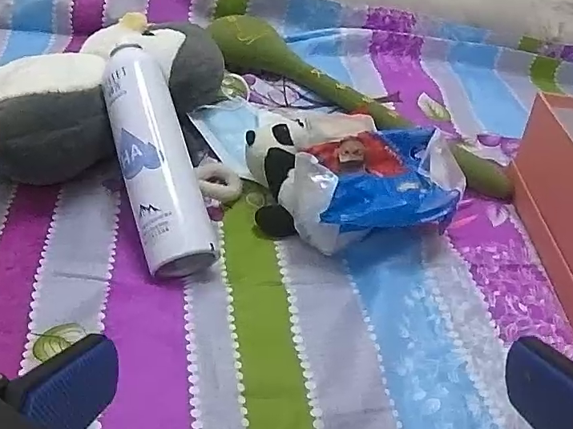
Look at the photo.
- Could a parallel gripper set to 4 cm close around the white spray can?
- No.
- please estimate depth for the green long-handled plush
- 77.2 cm or so.
